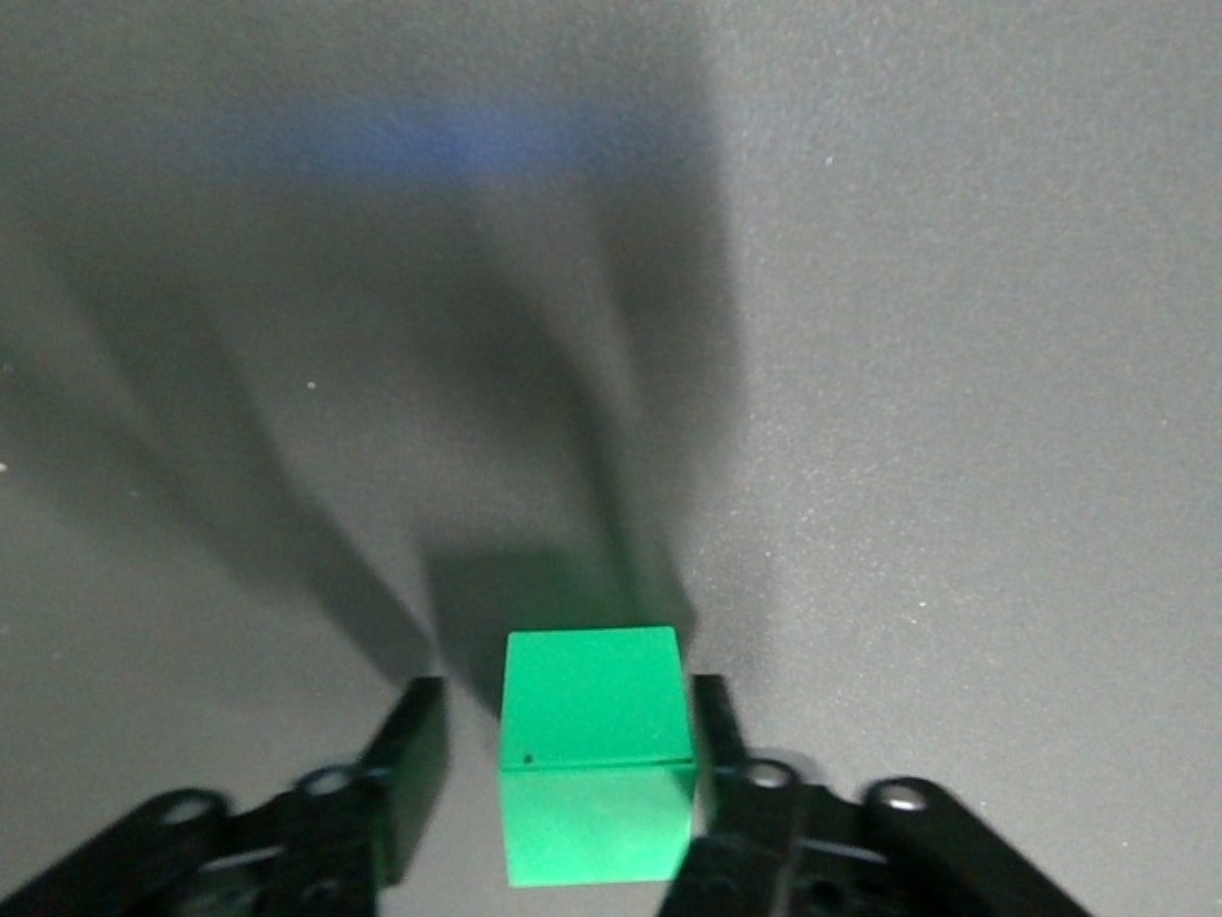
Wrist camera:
| required jaw opening for the green cube at (596, 730) (cm) | 3.4 |
| depth of the green cube at (596, 730) (cm) | 13.3 |
